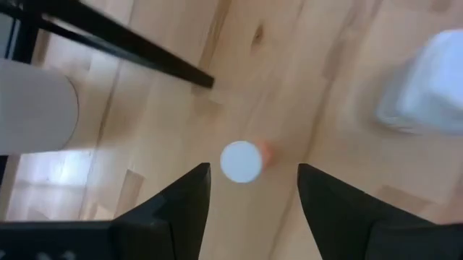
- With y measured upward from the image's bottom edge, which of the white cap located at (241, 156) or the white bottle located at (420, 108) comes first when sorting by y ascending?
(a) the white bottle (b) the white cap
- (b) the white cap
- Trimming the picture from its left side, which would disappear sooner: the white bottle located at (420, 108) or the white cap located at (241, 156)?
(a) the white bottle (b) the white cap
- (b) the white cap
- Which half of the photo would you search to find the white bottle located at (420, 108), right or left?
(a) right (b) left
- (a) right
